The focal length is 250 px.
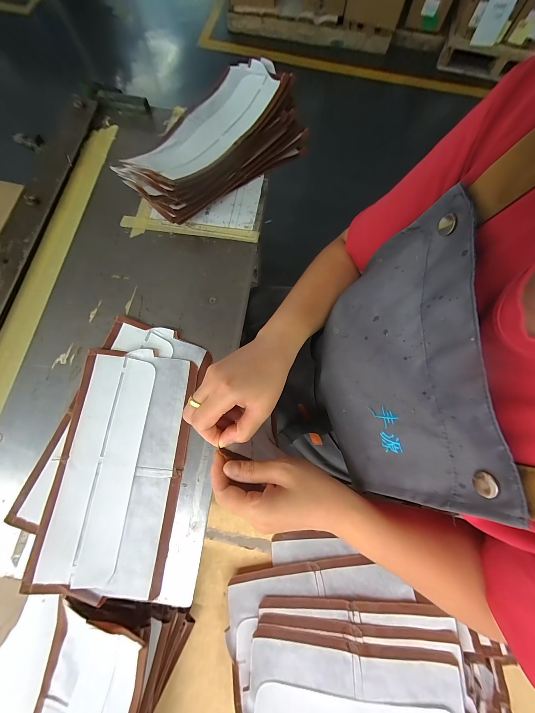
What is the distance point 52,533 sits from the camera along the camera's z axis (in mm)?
238

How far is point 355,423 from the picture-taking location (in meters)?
0.229

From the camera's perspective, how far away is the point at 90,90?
0.373 m

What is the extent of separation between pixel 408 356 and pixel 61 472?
34.4cm

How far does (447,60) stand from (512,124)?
2078 mm

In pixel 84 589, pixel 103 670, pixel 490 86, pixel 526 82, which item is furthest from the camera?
pixel 490 86

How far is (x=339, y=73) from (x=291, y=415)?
82.33 inches

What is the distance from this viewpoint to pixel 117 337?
29.1cm

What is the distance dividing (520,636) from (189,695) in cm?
38.4

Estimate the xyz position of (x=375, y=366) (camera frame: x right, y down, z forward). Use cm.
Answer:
(9.8, 1.0, 22.5)

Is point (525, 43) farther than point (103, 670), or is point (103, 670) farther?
point (525, 43)

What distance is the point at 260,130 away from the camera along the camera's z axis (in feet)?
1.053

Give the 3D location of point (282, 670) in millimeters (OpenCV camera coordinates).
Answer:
(17, 367, 289)

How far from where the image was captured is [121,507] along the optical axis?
0.246m

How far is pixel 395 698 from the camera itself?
0.876ft

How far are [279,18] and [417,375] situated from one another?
1878 mm

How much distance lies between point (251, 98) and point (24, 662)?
0.777 meters

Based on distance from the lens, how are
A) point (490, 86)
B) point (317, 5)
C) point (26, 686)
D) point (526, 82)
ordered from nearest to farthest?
point (526, 82) → point (26, 686) → point (317, 5) → point (490, 86)

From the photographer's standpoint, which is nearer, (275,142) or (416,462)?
(416,462)

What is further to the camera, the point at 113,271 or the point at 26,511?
the point at 113,271

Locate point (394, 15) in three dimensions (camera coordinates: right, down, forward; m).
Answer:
(0.639, -1.719, 1.249)

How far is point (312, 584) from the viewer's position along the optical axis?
0.321 metres

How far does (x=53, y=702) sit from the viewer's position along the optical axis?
0.853 feet
